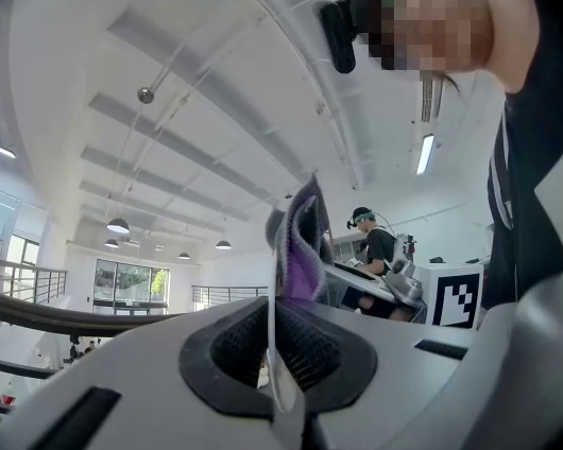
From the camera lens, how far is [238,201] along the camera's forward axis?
5.305 metres

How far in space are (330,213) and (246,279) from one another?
3.849 meters

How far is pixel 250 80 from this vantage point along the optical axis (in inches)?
70.39

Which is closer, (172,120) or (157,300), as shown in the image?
(172,120)

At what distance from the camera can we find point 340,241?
4.926 meters

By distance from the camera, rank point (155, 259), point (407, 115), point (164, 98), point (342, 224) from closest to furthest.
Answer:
point (164, 98)
point (407, 115)
point (342, 224)
point (155, 259)

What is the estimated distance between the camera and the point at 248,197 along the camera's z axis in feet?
16.819

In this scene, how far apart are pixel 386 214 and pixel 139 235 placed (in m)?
8.868

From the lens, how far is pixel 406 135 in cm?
264.5

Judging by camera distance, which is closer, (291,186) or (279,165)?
(279,165)

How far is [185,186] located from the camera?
416.9 centimetres

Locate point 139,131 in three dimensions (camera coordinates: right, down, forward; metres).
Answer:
(-2.628, -1.750, 2.087)

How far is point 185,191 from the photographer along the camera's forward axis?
434.4cm

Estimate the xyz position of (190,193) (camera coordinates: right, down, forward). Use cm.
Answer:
(-279.8, -96.0, 447.9)

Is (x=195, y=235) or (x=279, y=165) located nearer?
(x=279, y=165)

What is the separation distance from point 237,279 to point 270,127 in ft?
17.903

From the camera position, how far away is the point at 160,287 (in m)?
6.272

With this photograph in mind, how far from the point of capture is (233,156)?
11.204ft

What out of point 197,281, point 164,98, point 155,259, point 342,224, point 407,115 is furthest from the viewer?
point 197,281

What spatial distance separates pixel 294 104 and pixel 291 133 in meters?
0.624

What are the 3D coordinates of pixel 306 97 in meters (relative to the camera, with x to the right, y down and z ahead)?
(0.419, -2.003, 2.107)

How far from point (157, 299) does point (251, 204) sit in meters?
6.512

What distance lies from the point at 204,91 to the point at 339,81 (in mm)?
1942
